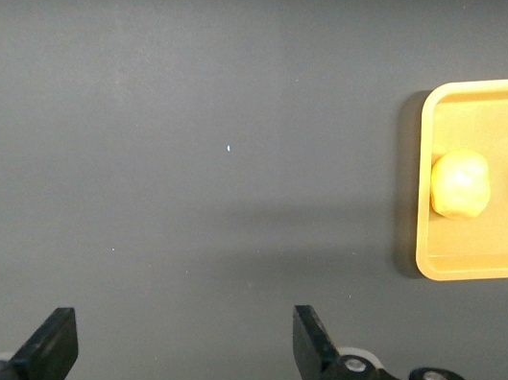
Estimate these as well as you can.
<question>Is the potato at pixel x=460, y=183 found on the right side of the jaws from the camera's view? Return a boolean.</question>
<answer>true</answer>
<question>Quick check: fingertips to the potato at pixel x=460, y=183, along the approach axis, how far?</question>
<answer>0.297 metres</answer>
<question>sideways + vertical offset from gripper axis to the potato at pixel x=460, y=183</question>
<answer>right 0.320 metres, up 0.045 metres</answer>
